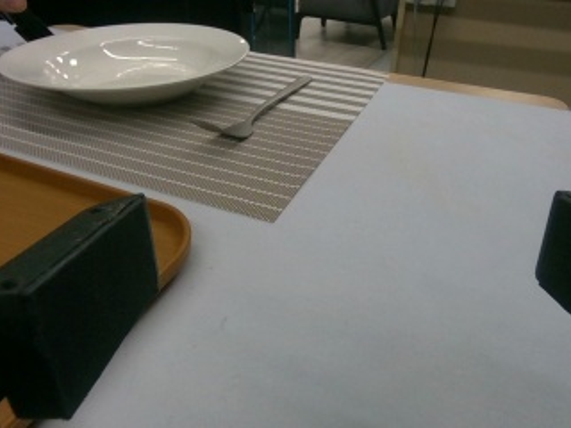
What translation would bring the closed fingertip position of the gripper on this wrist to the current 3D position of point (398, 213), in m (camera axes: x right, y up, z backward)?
(0.049, 0.007, -0.116)

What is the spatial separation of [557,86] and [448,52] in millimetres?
396

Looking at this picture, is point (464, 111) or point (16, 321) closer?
point (16, 321)

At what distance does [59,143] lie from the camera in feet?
0.99

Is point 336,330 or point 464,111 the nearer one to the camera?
point 336,330

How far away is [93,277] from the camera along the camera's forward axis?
68mm

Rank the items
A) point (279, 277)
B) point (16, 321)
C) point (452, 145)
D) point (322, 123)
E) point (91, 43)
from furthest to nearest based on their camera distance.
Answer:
1. point (91, 43)
2. point (322, 123)
3. point (452, 145)
4. point (279, 277)
5. point (16, 321)

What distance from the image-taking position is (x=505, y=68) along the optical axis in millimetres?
1308

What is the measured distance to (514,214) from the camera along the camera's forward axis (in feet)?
0.73

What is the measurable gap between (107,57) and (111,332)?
1.398 feet

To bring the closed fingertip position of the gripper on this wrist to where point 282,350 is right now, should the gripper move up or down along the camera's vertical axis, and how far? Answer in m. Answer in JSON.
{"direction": "down", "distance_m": 0.049}

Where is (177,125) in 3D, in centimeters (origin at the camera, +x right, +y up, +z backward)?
(-8.7, 7.2, -32.4)

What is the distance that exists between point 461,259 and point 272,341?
106mm

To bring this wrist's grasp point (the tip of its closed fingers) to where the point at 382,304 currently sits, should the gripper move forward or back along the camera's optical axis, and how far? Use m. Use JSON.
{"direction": "forward", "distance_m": 0.062}

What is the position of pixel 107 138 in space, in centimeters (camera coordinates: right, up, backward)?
(-13.4, 5.8, -30.7)

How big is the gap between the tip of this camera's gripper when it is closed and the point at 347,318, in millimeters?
70

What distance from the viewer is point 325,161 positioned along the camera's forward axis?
0.28 metres

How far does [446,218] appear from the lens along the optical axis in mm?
221

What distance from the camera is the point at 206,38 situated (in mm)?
428

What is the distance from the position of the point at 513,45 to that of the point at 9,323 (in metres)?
1.58

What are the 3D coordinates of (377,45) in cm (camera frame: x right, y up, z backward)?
(77.1, 140.8, -317.3)

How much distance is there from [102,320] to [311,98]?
1.095ft

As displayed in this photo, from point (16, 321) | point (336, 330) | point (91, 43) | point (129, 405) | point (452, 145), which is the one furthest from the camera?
point (91, 43)

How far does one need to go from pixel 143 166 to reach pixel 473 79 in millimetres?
1424

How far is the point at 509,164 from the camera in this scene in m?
0.27

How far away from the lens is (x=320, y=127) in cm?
32.2

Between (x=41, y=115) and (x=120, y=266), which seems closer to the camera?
(x=120, y=266)
